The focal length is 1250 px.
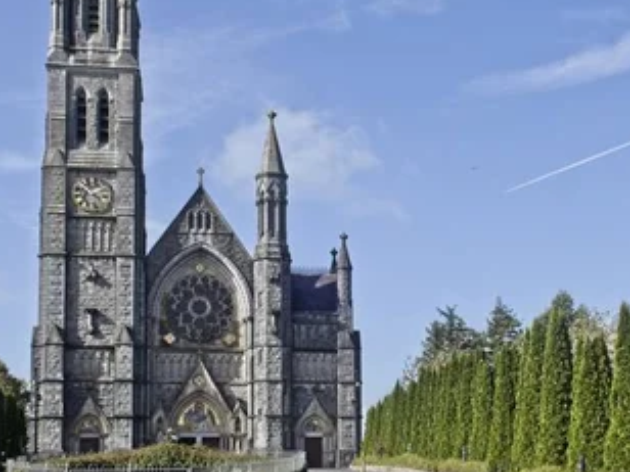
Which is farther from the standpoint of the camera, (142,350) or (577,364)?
(142,350)

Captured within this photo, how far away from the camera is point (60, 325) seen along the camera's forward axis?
71093mm

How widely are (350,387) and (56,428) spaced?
18.4 meters

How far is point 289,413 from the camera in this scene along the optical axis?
75.8 m

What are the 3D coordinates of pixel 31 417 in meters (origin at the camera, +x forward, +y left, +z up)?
(70.30, 15.80, -10.15)

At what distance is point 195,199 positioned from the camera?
77733mm

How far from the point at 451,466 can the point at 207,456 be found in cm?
852

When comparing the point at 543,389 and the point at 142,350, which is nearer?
the point at 543,389

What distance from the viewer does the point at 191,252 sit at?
76395mm

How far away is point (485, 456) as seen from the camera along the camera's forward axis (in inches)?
1587

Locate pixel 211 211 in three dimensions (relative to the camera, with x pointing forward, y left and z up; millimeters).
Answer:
(77843, 6409, 1523)

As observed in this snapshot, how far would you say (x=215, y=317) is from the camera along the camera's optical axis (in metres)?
76.5

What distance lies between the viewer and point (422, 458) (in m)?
53.3

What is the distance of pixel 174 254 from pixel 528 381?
4471 centimetres

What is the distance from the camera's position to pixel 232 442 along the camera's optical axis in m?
75.1

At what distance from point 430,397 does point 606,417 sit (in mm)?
26076

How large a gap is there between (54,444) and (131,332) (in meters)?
7.56

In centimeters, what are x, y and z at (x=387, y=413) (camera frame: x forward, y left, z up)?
(7147, -415, -1016)

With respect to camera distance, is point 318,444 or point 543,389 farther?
point 318,444

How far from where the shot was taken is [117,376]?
71.3 meters

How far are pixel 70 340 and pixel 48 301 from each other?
2550mm
